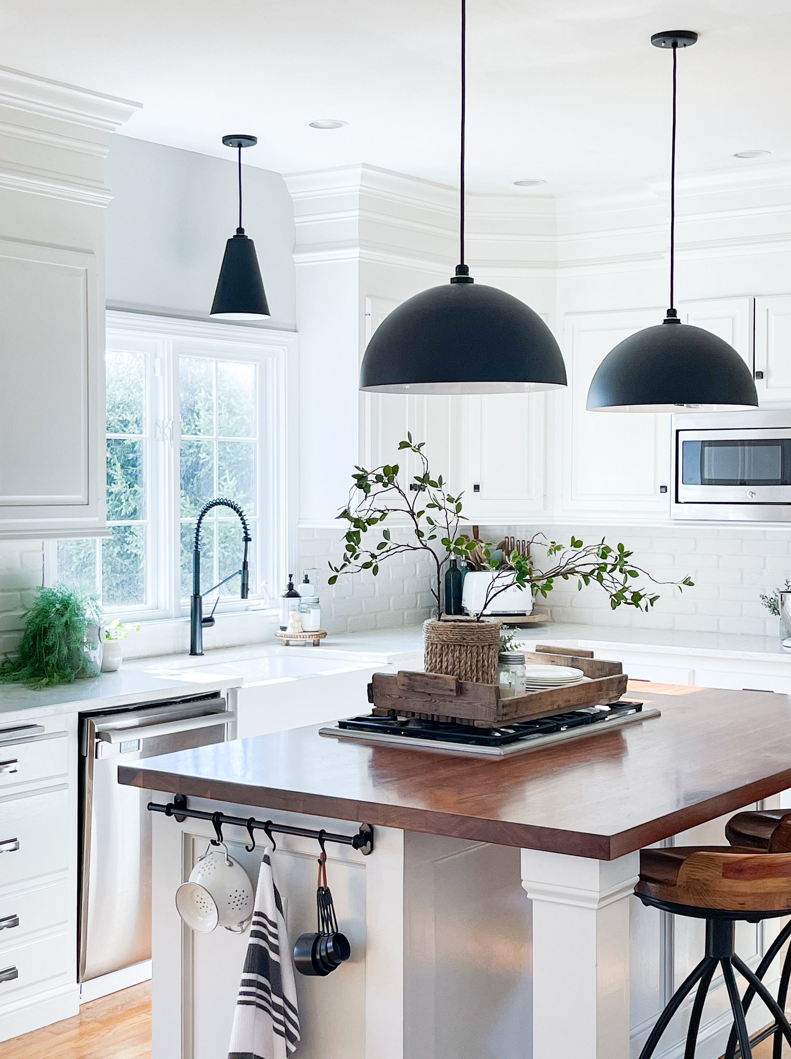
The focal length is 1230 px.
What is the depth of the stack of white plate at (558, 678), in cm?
319.5
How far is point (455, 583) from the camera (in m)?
5.52
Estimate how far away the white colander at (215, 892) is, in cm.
245.9
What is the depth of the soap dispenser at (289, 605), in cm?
514.1
